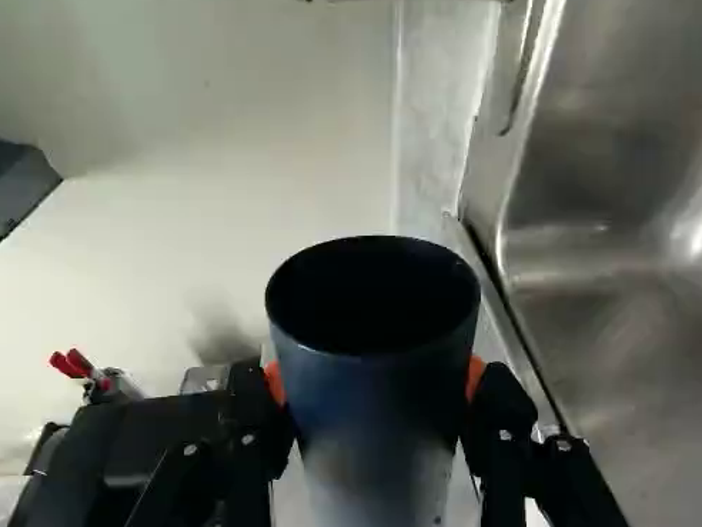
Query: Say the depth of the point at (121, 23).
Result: The point at (121, 23) sits about 36.7 cm away.
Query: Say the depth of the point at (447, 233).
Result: The point at (447, 233) sits about 47.2 cm away.
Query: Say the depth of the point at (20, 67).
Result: The point at (20, 67) sits about 38.7 cm away.
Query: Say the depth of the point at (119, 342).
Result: The point at (119, 342) sits about 70.2 cm away.
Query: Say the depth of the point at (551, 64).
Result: The point at (551, 64) sits about 26.3 cm away.
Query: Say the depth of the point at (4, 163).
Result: The point at (4, 163) sits about 40.2 cm away.
